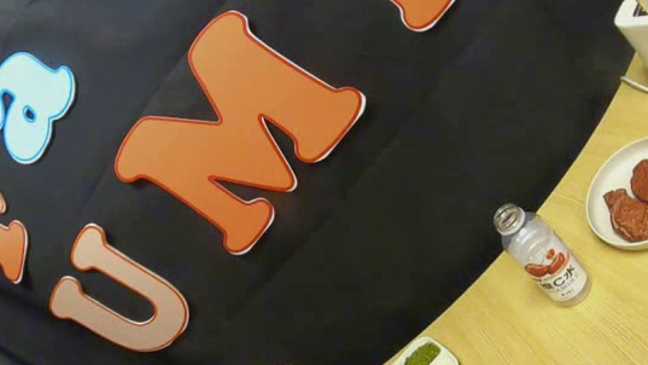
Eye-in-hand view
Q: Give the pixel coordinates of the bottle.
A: (542, 255)
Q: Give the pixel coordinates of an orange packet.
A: I can't find the orange packet in this picture.
